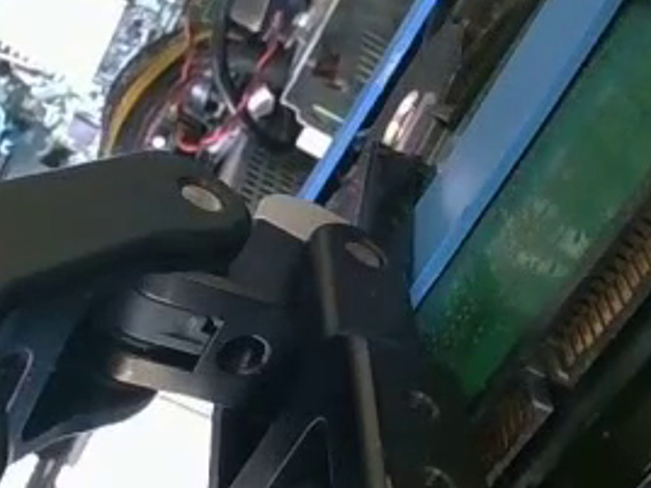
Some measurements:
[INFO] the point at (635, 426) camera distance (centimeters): 10.3
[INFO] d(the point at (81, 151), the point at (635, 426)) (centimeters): 36.0
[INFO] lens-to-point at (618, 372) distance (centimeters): 10.2
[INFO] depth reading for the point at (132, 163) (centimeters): 11.3
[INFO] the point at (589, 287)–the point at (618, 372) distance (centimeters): 1.0
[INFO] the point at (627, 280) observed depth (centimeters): 10.0
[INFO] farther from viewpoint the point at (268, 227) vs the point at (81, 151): point at (81, 151)
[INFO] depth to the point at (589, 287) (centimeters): 10.4
